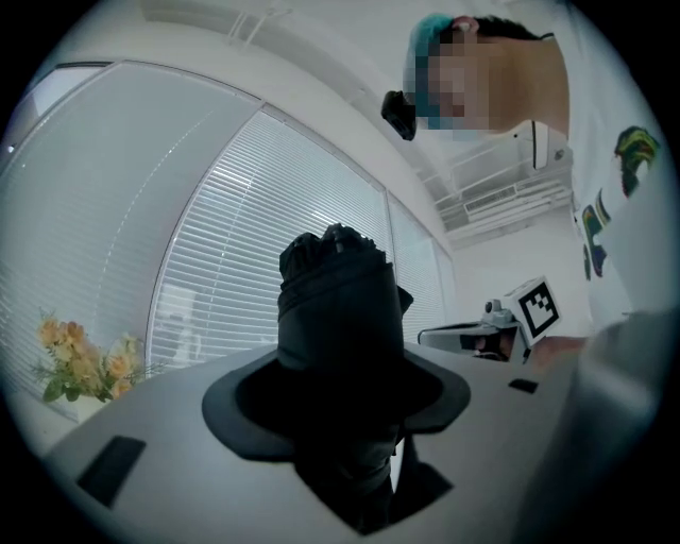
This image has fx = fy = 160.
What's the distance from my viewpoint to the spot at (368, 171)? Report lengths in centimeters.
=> 113.5 cm.
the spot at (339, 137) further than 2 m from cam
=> No.
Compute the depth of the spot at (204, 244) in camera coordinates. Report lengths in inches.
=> 14.9 in.
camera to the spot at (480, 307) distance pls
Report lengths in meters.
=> 2.135 m.
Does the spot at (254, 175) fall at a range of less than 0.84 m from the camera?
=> Yes.
